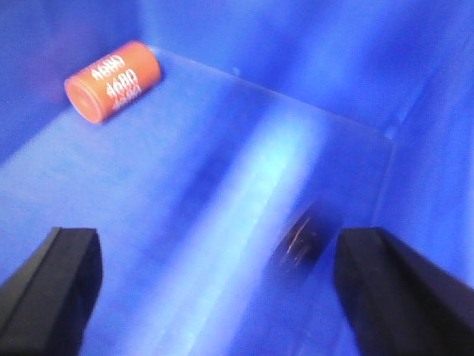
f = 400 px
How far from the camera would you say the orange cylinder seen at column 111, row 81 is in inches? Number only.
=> 15.3
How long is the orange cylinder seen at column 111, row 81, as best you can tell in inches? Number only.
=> 3.5
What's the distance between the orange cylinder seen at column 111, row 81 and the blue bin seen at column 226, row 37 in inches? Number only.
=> 4.9
